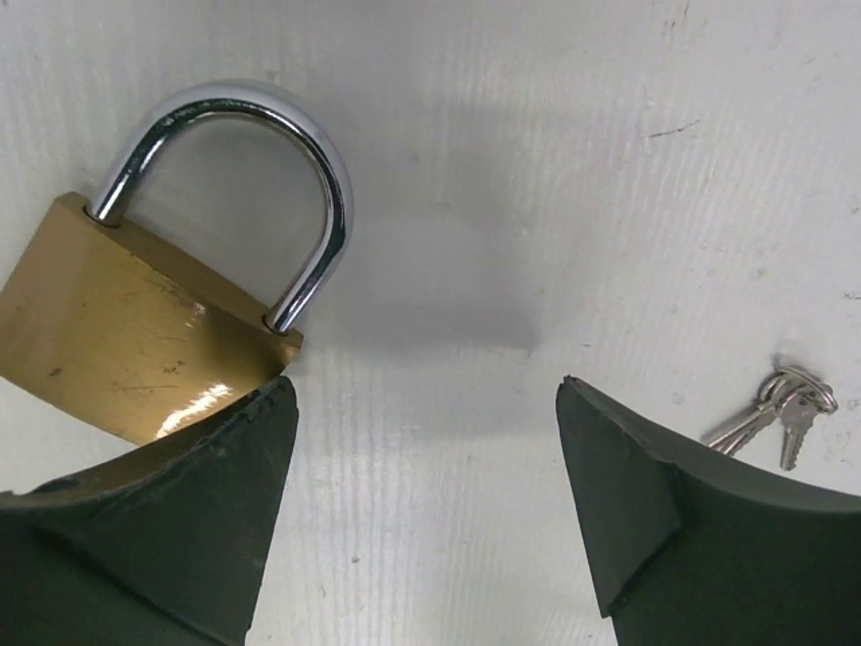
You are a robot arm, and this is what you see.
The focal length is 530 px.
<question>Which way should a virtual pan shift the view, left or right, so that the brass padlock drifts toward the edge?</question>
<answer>Right.</answer>
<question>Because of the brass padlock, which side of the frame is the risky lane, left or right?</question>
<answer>Left.</answer>
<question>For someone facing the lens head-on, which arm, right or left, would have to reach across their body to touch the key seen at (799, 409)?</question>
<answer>Right.</answer>
